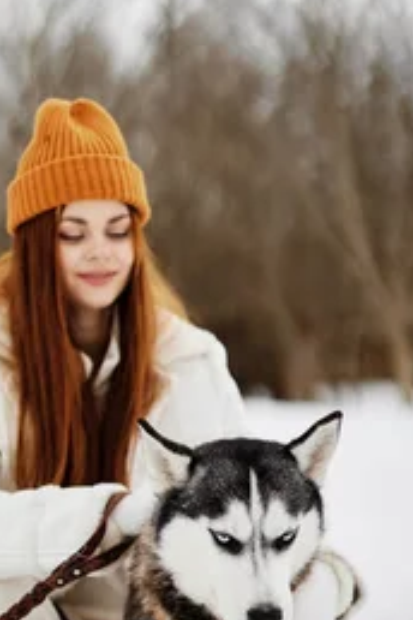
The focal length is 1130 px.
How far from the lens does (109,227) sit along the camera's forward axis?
284 centimetres

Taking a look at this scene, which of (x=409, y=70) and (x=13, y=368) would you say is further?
(x=409, y=70)

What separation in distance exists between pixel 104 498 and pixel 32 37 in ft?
40.0

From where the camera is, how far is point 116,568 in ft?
9.34

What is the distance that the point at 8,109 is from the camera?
14853mm

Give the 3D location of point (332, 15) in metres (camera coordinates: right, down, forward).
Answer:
(1.40, -3.22, 13.06)

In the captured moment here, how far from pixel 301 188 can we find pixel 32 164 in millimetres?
13139

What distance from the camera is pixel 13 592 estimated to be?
2.58m

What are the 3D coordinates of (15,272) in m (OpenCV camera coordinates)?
(-0.48, -0.09, 2.86)

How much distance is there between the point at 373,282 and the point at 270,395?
15.9 ft

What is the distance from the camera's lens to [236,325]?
699 inches

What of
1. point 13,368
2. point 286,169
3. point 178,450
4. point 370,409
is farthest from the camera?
point 286,169

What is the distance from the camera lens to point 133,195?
112 inches

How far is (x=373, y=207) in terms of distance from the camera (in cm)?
1450

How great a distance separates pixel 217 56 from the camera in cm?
1617

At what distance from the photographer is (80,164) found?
9.08 feet

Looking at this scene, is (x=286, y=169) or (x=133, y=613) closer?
(x=133, y=613)

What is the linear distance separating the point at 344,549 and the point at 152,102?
10.5 m

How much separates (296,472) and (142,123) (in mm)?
12499

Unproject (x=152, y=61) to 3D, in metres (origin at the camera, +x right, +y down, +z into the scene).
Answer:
(-0.65, -2.95, 14.11)

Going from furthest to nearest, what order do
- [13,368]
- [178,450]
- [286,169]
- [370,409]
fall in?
1. [286,169]
2. [370,409]
3. [13,368]
4. [178,450]

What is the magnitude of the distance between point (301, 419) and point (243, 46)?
8.27 m

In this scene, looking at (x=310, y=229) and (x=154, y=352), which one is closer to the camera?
(x=154, y=352)
